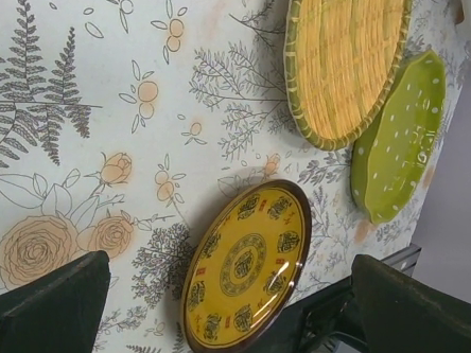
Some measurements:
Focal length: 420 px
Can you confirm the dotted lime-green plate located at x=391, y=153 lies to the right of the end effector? yes
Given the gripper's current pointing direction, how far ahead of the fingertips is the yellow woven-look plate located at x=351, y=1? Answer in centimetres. about 24.3 cm
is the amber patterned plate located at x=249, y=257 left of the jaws no
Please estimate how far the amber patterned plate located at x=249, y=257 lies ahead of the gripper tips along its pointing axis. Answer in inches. about 4.2 in
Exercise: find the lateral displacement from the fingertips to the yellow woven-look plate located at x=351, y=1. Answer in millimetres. right by 90 mm
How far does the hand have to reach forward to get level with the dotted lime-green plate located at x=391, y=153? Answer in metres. about 0.279 m
